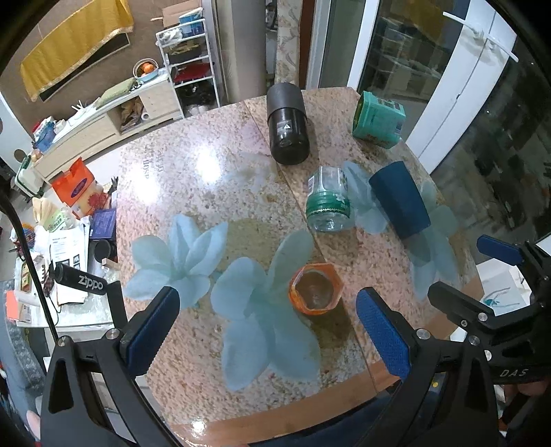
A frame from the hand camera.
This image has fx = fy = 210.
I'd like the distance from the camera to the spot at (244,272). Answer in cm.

29.1 cm

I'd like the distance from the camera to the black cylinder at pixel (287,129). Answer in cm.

30.8 cm

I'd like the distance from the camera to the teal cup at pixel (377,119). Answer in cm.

32.1 cm

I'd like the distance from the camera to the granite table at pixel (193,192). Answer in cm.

34.3 cm

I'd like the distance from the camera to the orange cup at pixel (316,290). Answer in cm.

28.1 cm

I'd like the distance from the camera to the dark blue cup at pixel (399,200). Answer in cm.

28.0 cm

